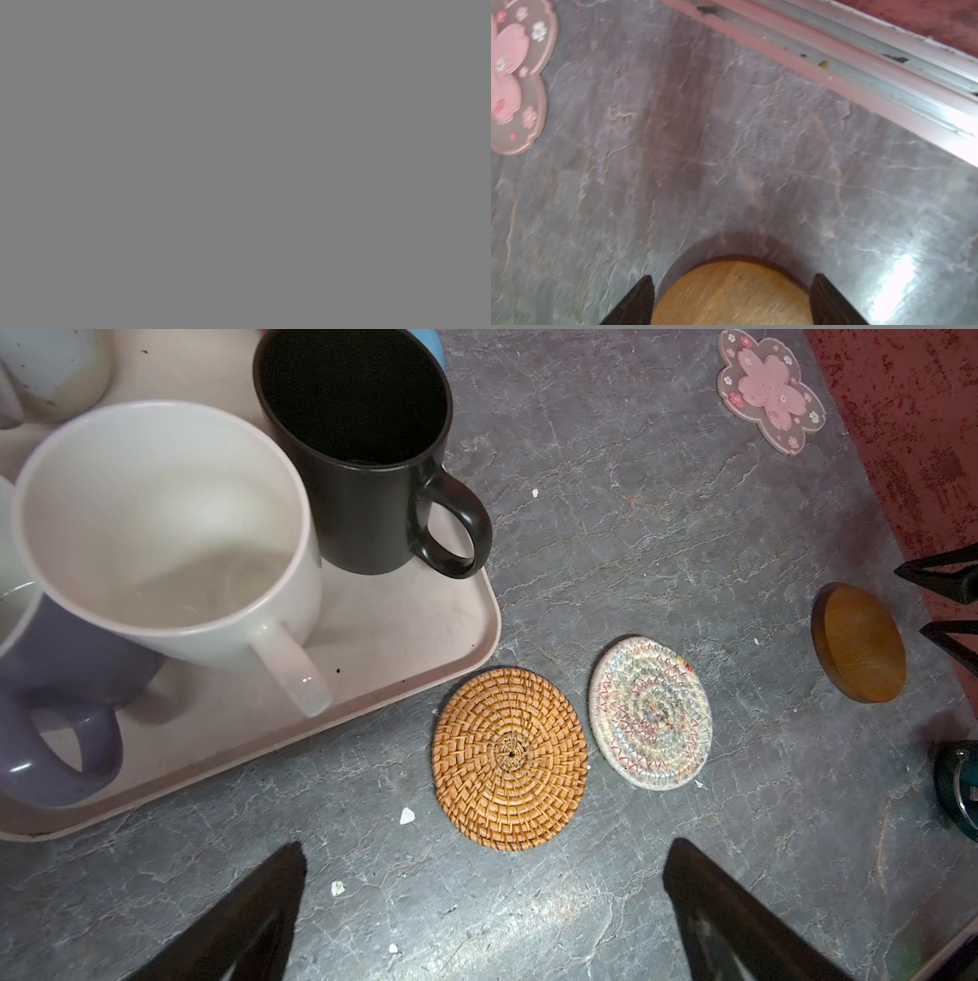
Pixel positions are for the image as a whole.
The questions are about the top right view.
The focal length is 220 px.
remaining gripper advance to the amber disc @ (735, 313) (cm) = 1.1
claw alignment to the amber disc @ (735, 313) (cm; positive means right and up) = (+0.4, -3.4)
